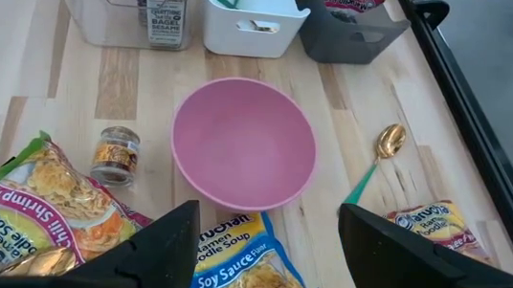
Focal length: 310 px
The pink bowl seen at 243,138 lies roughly 266mm from the fingertips.
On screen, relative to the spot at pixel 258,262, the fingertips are higher.
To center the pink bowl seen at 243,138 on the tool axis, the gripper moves 10mm to the left and 47mm down.
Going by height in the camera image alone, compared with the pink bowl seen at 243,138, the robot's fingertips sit lower.
